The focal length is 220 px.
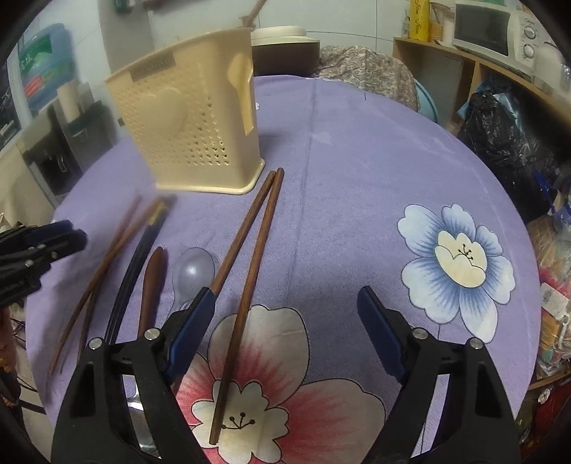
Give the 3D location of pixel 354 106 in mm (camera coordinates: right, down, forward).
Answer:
(125, -228, 341)

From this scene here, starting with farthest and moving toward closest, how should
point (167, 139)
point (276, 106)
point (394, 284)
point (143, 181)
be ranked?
point (276, 106), point (143, 181), point (167, 139), point (394, 284)

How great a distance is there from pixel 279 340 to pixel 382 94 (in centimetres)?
80.0

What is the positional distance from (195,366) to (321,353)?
0.275 feet

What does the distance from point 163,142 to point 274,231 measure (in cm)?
14.1

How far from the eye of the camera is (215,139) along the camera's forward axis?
16.9 centimetres

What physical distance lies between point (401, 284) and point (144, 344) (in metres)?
0.16

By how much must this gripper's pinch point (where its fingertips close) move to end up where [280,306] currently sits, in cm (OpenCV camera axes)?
(-0.4, 1.4, 1.3)

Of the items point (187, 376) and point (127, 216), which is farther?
point (127, 216)

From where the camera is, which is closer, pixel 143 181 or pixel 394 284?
pixel 394 284

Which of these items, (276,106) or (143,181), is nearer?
(143,181)

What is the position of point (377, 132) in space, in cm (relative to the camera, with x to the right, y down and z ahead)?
(13.4, -14.5, 27.9)

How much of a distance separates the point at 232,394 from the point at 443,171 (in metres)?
0.31

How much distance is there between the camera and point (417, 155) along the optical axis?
0.24 meters

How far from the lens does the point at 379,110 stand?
0.33 meters

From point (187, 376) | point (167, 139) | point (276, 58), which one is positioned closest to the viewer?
point (187, 376)

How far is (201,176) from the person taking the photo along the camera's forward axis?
0.21m

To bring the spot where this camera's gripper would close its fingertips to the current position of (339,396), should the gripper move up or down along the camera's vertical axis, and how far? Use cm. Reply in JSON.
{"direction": "down", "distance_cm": 6.2}

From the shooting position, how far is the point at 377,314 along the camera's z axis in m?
0.09

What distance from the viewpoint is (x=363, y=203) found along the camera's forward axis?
0.19m

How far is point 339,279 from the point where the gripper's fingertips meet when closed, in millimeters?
43

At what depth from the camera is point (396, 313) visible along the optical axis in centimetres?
8.3

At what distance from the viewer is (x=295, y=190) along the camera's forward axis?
21.2 cm

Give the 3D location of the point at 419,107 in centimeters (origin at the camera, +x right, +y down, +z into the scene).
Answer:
(51.4, -47.3, 62.5)

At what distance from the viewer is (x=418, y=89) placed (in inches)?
26.65

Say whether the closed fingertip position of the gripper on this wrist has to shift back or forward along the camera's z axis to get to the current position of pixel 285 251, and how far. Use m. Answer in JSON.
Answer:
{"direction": "forward", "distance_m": 0.040}

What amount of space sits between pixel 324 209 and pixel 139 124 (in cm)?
20.0
